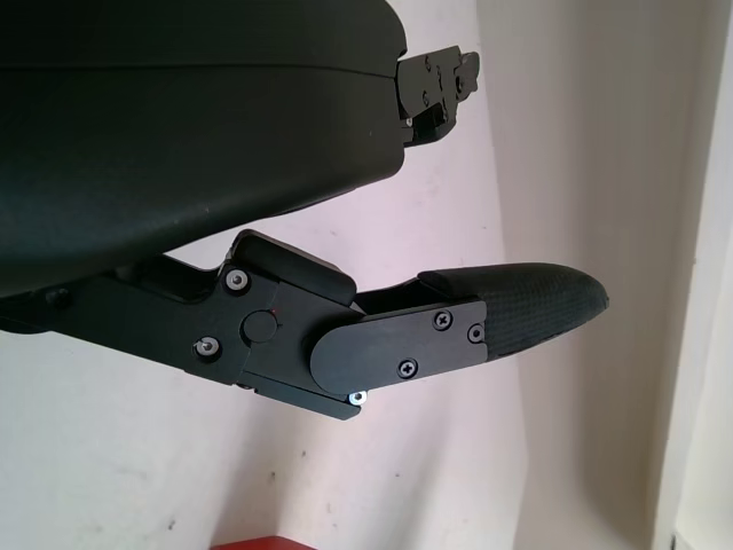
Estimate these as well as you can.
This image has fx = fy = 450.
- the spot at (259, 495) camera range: 8.6 inches
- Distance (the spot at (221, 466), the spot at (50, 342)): 3.7 inches
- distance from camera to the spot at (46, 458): 5.4 inches
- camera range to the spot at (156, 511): 6.6 inches
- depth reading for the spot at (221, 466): 7.7 inches
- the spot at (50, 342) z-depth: 5.4 inches
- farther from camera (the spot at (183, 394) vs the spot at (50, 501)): The spot at (183, 394)
